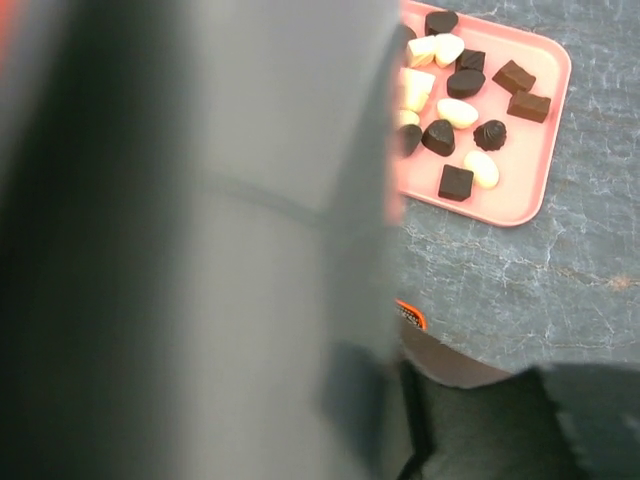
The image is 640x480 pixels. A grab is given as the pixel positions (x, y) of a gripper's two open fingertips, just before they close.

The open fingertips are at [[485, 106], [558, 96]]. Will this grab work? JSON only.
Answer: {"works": false, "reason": "blocked"}

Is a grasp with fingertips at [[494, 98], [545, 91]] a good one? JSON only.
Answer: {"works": true}

